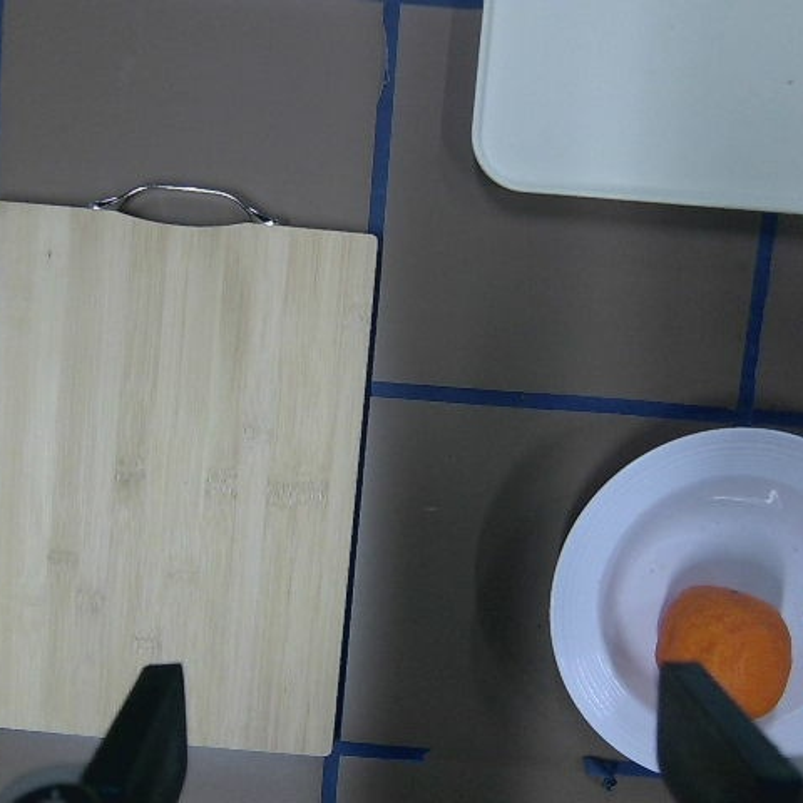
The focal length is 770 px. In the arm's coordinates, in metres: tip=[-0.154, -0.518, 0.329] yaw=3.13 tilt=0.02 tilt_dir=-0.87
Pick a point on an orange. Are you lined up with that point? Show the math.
Orange: pixel (720, 628)
Where the gripper would land: (381, 447)
Offset right in the image: about 0.191 m
Offset up in the image: about -0.098 m
Image right, in the arm's axes = (cos(yaw), sin(yaw)) = (cos(3.13), sin(3.13)) = (-1.000, 0.012)
Image up, in the arm's axes = (-sin(yaw), cos(yaw)) = (-0.012, -1.000)
Move = offset right * image right + offset up * image up = 0.191 * (-1.000, 0.012) + (-0.098) * (-0.012, -1.000) = (-0.190, 0.100) m
New position = tip + move = (-0.154, -0.518) + (-0.190, 0.100) = (-0.344, -0.418) m
Distance to move = sqrt((-0.190)^2 + 0.100^2) = 0.215 m
Lined up (within 0.02 m)? 0.215 >= 0.02, so no
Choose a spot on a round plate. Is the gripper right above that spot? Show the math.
Round plate: pixel (763, 514)
Where the gripper would land: (381, 447)
Offset right in the image: about 0.239 m
Offset up in the image: about -0.043 m
Image right, in the arm's axes = (cos(yaw), sin(yaw)) = (cos(3.13), sin(3.13)) = (-1.000, 0.012)
Image up, in the arm's axes = (-sin(yaw), cos(yaw)) = (-0.012, -1.000)
Move = offset right * image right + offset up * image up = 0.239 * (-1.000, 0.012) + (-0.043) * (-0.012, -1.000) = (-0.238, 0.046) m
New position = tip + move = (-0.154, -0.518) + (-0.238, 0.046) = (-0.392, -0.472) m
Distance to move = sqrt((-0.238)^2 + 0.046^2) = 0.242 m
Lined up (within 0.02 m)? 0.242 >= 0.02, so no
